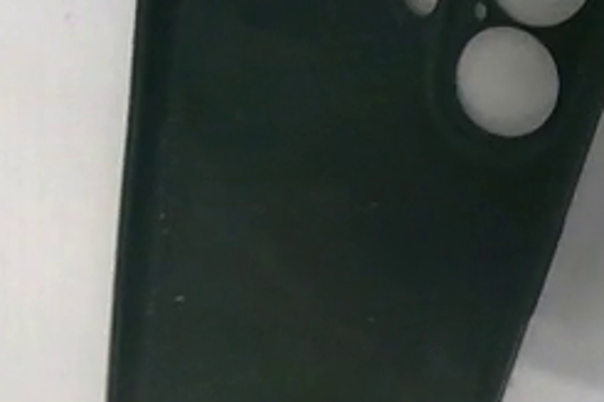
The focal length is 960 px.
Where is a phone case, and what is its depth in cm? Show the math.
Position in the image: (336, 247)
Edges: (131, 137), (543, 274)
Size in pixels = √((543 − 131)² + (274 − 137)²) = 434 px
Actual size ≈ 7.7 cm
Distance = focal length × actual size ÷ size in pixels = 960 × 7.7 ÷ 434 = 17.0 cm
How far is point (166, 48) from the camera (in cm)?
16.5
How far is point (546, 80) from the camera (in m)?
0.14
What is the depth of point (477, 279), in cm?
16.1
